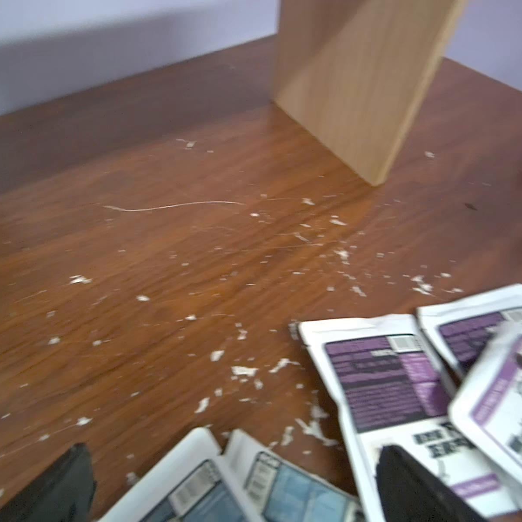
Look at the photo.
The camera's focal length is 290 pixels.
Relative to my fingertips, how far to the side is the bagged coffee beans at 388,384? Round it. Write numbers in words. eleven centimetres right
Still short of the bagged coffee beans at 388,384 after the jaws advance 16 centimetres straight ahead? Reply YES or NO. NO
